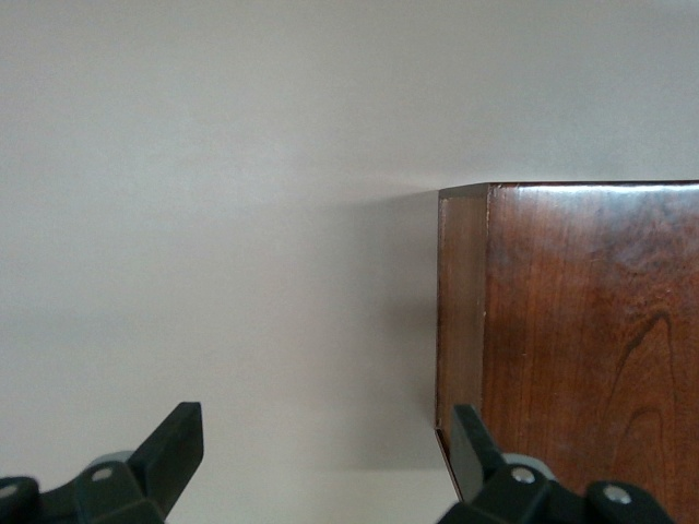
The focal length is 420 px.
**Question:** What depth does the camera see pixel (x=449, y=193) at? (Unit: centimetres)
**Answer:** about 51.7cm

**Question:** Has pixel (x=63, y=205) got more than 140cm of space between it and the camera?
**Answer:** nope

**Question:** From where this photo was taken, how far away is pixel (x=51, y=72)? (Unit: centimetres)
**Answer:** about 55.6cm

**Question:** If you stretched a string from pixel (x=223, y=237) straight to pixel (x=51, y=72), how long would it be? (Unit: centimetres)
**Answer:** about 31.1cm

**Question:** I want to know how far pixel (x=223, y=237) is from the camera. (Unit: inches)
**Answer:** about 22.9in

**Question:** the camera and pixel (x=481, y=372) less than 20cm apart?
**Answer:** nope

